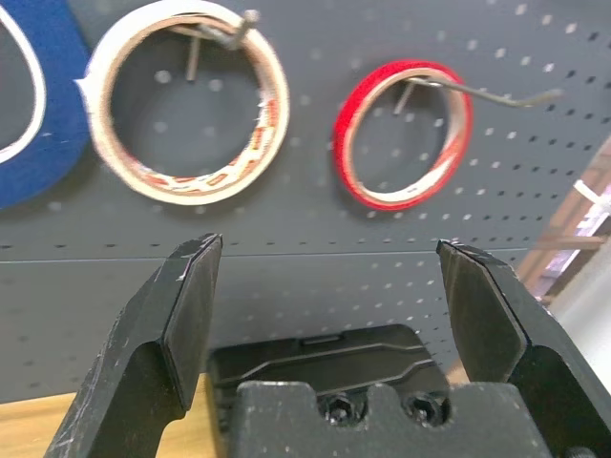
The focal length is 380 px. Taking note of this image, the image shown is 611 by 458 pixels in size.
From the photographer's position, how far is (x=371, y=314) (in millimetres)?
344

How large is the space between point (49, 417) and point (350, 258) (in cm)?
24.1

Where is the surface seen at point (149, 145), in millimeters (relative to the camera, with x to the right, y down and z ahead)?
(-77, -41, 193)

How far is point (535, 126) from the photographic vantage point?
0.953 ft

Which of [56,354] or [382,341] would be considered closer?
[56,354]

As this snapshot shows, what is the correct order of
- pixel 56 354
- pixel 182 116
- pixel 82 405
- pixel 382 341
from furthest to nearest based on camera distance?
1. pixel 382 341
2. pixel 56 354
3. pixel 182 116
4. pixel 82 405

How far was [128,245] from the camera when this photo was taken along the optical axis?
0.736 feet

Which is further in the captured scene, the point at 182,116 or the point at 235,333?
the point at 235,333

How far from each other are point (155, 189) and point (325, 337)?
20.9cm

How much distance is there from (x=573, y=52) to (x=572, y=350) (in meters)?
0.277

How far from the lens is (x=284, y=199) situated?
24.6 centimetres

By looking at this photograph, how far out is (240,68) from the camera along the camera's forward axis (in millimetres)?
188

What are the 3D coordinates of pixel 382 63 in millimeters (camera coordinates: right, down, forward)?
(48, -95, 220)

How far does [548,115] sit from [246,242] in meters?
0.248

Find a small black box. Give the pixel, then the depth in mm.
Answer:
[325,359], 311 mm

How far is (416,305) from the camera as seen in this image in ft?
1.187

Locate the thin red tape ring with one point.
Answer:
[404, 133]

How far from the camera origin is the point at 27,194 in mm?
178

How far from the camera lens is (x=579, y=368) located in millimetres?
71
